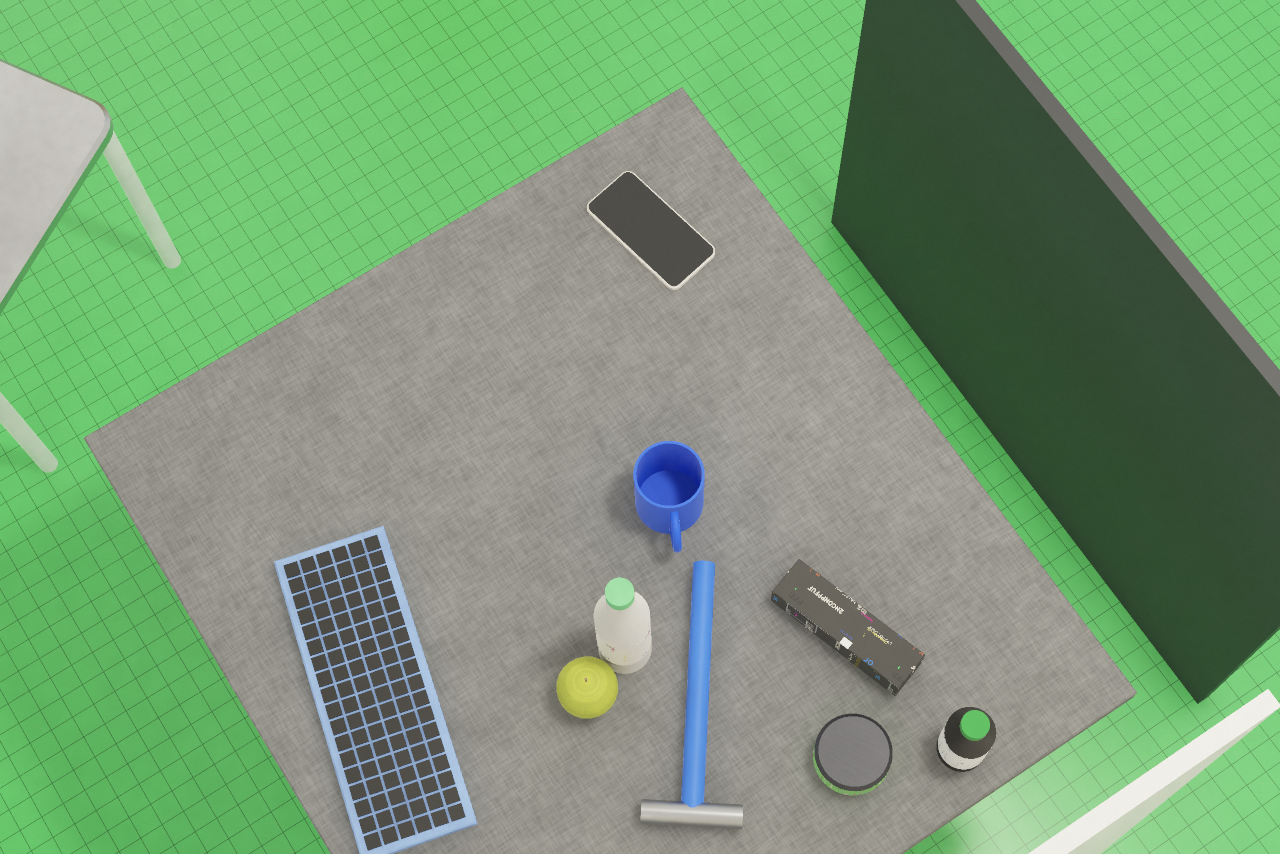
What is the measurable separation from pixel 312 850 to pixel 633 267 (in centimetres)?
105.1

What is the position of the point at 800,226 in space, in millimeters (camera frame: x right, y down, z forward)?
(256, -320, 3338)

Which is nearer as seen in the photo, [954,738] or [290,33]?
[954,738]

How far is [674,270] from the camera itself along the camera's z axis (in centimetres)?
249.8

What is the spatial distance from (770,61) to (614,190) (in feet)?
3.250

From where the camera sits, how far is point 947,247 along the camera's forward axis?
2947 mm

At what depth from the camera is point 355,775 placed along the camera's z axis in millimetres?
2286

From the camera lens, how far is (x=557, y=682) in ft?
7.525

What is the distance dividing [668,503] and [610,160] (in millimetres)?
448

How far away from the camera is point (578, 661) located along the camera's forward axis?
2289 mm

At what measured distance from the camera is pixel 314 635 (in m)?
2.341

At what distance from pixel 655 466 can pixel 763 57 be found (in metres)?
1.253

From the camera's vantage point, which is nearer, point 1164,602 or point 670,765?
point 670,765

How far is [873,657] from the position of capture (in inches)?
90.46

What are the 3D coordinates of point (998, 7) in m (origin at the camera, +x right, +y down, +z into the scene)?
(0.595, -0.696, 3.471)

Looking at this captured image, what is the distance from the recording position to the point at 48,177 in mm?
2876

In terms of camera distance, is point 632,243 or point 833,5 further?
point 833,5
